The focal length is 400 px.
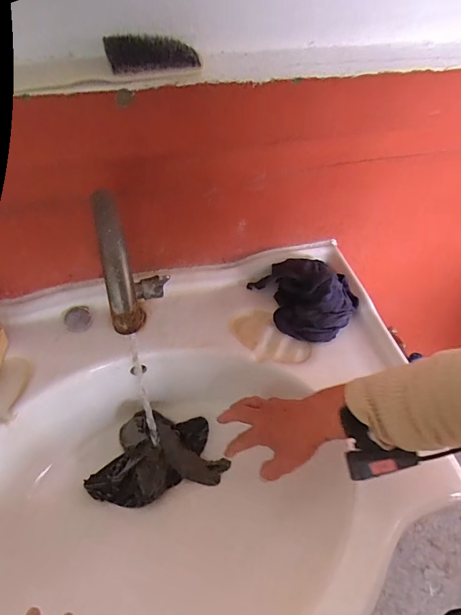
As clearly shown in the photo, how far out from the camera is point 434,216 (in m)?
0.715

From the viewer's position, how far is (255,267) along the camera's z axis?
617 mm

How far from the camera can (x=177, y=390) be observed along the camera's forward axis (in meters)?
0.606

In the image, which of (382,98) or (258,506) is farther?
(258,506)

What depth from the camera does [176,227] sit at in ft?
1.800

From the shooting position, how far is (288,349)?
558 millimetres

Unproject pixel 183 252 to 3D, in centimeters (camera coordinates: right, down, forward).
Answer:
(-6.9, -8.1, 58.4)

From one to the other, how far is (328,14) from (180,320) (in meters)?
0.393

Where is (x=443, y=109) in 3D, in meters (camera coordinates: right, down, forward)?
(0.248, -0.232, 0.461)

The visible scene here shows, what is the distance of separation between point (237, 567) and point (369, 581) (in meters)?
0.165

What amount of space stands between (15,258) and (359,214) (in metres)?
0.511

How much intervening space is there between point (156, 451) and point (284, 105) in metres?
0.457

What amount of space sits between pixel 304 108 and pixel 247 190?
149mm

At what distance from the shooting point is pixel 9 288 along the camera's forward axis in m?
0.537

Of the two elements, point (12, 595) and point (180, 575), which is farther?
point (180, 575)

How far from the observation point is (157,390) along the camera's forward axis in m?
0.604

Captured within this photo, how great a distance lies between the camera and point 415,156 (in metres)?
0.556

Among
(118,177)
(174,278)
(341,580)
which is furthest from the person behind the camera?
(174,278)

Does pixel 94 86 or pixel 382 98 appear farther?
pixel 382 98

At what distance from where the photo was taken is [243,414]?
0.516m

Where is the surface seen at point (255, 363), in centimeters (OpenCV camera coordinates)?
(3.5, 7.9, 55.4)

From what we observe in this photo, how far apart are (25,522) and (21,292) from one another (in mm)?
287

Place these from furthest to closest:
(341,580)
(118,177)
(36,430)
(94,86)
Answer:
1. (36,430)
2. (118,177)
3. (341,580)
4. (94,86)
